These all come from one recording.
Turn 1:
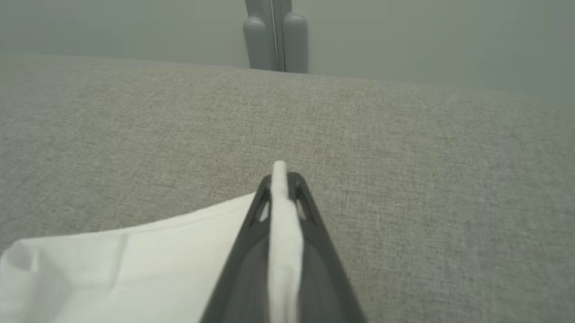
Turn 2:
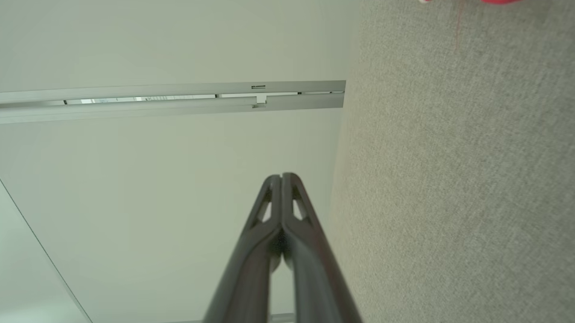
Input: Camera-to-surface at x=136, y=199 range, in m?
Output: about 0.849 m
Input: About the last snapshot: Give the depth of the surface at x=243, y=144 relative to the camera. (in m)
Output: about 0.806 m
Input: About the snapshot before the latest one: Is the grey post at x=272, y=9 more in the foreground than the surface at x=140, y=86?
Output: no
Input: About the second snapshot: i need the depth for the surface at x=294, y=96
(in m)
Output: about 0.757 m
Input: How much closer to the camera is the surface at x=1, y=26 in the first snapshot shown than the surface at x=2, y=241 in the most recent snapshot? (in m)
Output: 0.292 m
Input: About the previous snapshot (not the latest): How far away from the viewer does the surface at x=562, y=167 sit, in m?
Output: about 0.151 m
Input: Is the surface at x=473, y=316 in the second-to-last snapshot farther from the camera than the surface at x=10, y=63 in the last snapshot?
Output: no
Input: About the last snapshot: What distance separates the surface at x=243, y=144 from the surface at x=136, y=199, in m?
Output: about 0.361 m
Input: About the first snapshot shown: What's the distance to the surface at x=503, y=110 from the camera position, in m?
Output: about 0.182 m
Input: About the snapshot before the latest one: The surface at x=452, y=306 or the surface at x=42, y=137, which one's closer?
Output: the surface at x=452, y=306
